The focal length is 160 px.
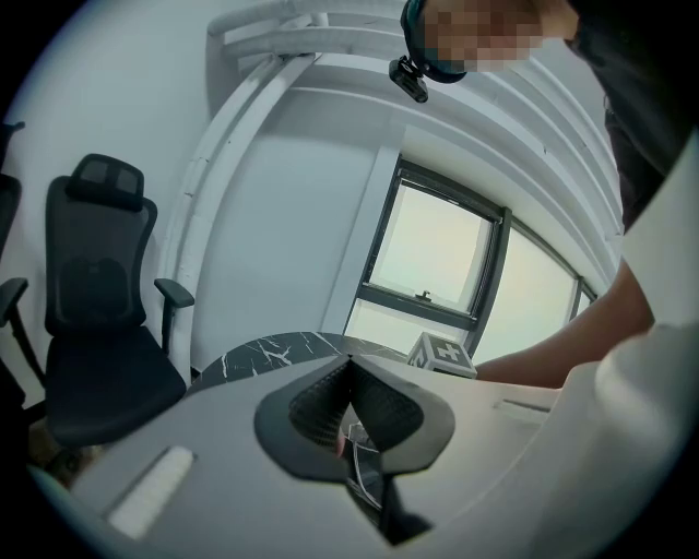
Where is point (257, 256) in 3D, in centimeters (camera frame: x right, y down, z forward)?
(-41.6, -8.9, 69.6)

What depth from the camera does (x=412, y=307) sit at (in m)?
0.99

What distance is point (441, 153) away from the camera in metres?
0.74

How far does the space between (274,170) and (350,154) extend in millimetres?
370

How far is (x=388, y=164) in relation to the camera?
25.78 inches

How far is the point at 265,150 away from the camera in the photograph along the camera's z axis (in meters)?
0.68

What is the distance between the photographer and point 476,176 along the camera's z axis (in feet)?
2.56

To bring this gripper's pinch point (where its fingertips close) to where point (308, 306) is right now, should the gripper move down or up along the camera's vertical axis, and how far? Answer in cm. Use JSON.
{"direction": "down", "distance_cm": 8.1}

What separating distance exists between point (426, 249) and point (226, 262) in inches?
46.28

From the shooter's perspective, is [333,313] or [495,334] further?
[495,334]

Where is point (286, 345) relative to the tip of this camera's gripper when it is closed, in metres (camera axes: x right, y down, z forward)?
(-0.200, 0.168, 0.367)

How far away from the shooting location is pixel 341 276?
68.1 centimetres

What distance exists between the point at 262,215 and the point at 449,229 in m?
1.15

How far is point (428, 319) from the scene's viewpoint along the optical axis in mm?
987

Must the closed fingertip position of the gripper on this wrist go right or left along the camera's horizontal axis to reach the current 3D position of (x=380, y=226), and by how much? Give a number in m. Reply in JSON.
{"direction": "right", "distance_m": 0.191}

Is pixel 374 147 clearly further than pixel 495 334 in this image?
No

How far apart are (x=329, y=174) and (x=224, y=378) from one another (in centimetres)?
80.8

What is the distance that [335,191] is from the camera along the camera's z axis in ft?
2.22

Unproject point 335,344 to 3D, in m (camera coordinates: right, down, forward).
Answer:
(-0.045, 0.260, 0.589)

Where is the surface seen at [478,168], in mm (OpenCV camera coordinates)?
(769, -629, 710)

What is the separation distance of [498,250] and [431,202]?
59.2 cm

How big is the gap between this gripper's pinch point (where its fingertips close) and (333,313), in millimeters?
593

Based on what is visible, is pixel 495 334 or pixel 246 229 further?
pixel 495 334

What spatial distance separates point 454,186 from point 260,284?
132.9cm

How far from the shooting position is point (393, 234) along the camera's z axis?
103.5cm
